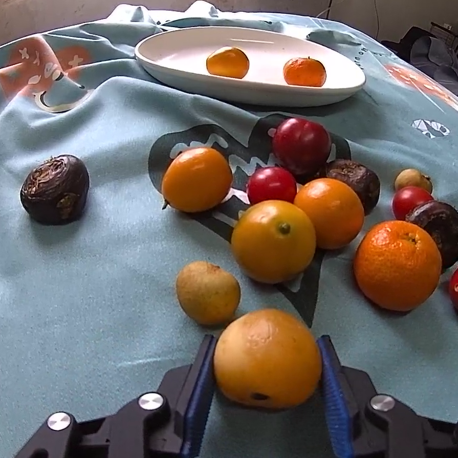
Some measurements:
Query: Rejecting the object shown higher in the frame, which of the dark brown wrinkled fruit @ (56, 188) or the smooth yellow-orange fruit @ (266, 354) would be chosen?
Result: The smooth yellow-orange fruit.
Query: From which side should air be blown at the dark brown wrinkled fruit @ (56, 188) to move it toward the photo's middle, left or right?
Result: Left.
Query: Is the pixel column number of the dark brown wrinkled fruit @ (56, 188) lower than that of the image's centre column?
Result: Yes.
